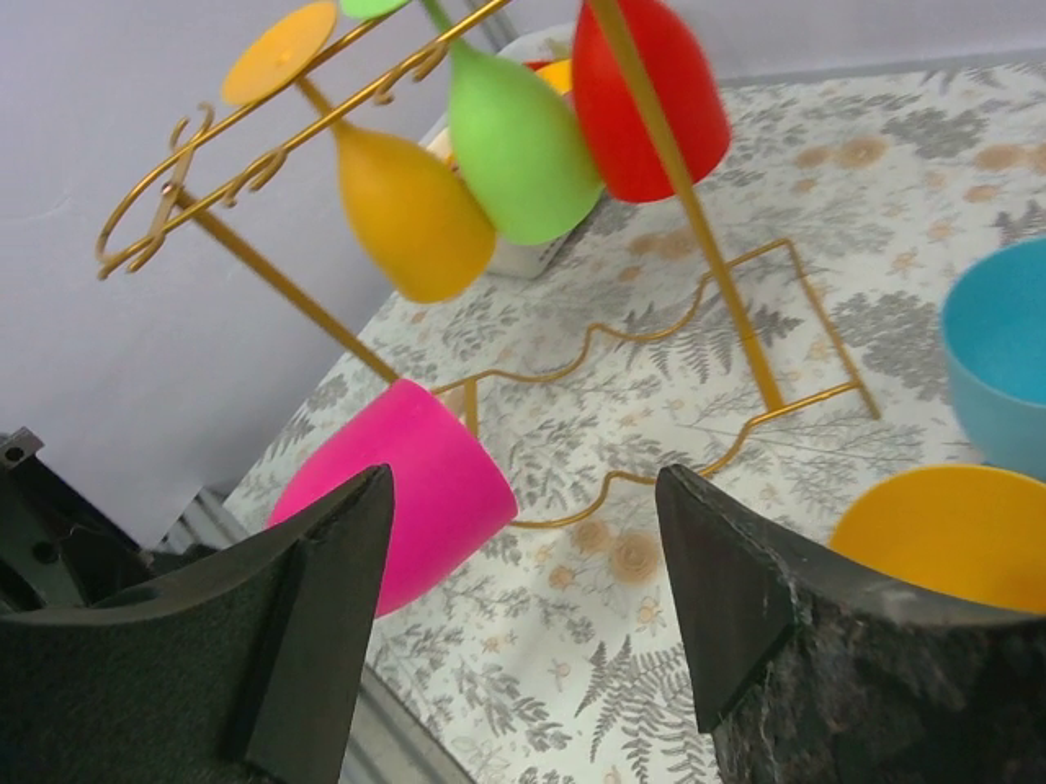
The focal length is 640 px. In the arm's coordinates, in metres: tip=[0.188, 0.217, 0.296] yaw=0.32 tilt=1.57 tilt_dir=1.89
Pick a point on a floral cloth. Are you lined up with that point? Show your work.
Floral cloth: pixel (540, 662)
Spot straight below the gripper: (797, 735)
Gap right in the picture ≈ -0.157 m
Gap up in the picture ≈ 0.063 m
Picture right, in the arm's axes = (cos(yaw), sin(yaw)) = (cos(0.32), sin(0.32)) = (0.949, 0.315)
Picture up, in the arm's axes = (-sin(yaw), cos(yaw)) = (-0.315, 0.949)
Move = gap right · picture right + gap up · picture up = -0.157 · (0.949, 0.315) + 0.063 · (-0.315, 0.949) = (-0.169, 0.010) m
New position = tip + move = (0.188, 0.217) + (-0.169, 0.010) = (0.019, 0.227) m
Distance to move = √((-0.169)² + 0.010²) = 0.169 m
Lined up (within 0.02 m)? 0.169 ≥ 0.02, so no
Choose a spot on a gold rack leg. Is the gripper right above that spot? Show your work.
Gold rack leg: pixel (234, 244)
Spot straight below the gripper: (797, 735)
Gap right in the picture ≈ -0.178 m
Gap up in the picture ≈ 0.202 m
Picture right, in the arm's axes = (cos(yaw), sin(yaw)) = (cos(0.32), sin(0.32)) = (0.949, 0.315)
Picture up, in the arm's axes = (-sin(yaw), cos(yaw)) = (-0.315, 0.949)
Move = gap right · picture right + gap up · picture up = -0.178 · (0.949, 0.315) + 0.202 · (-0.315, 0.949) = (-0.233, 0.136) m
New position = tip + move = (0.188, 0.217) + (-0.233, 0.136) = (-0.045, 0.353) m
Distance to move = √((-0.233)² + 0.136²) = 0.270 m
Lined up (within 0.02 m)? 0.270 ≥ 0.02, so no
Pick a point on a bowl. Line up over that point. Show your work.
Bowl: pixel (992, 314)
Spot straight below the gripper: (797, 735)
Gap right in the picture ≈ 0.146 m
Gap up in the picture ≈ 0.126 m
Picture right, in the arm's axes = (cos(yaw), sin(yaw)) = (cos(0.32), sin(0.32)) = (0.949, 0.315)
Picture up, in the arm's axes = (-sin(yaw), cos(yaw)) = (-0.315, 0.949)
Move = gap right · picture right + gap up · picture up = 0.146 · (0.949, 0.315) + 0.126 · (-0.315, 0.949) = (0.099, 0.166) m
New position = tip + move = (0.188, 0.217) + (0.099, 0.166) = (0.287, 0.383) m
Distance to move = √(0.099² + 0.166²) = 0.193 m
Lined up before moving (within 0.02 m)? 0.193 ≥ 0.02, so no
